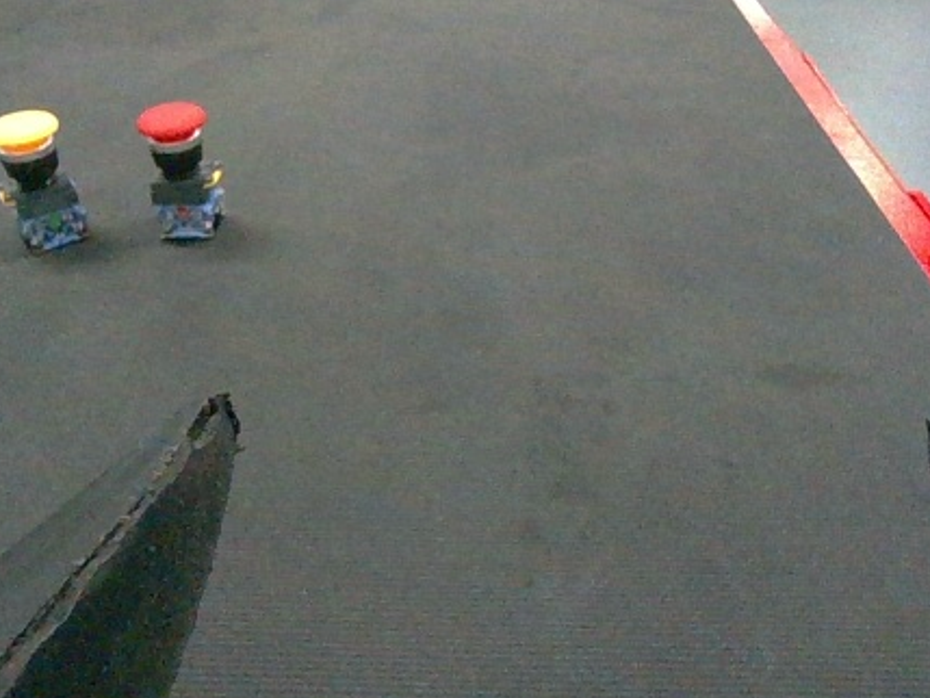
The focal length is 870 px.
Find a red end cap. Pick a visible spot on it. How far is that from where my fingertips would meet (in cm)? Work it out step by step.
Where the fingertips would meet: pixel (579, 419), depth ~ 10.1 cm
Red end cap: pixel (174, 120), depth ~ 50.2 cm
Forward = object depth - fingertip depth = 50.2 - 10.1 = 40.1 cm
Right of the fingertips ~ -19.8 cm
Down from the fingertips ~ -8.2 cm
Total distance = sqrt(forward**2 + right**2 + down**2) = sqrt(40.1**2 + (-19.8)**2 + (-8.2)**2) = 45.5 cm
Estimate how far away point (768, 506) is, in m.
0.36
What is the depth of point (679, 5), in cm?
96.2
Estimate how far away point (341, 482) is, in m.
0.37
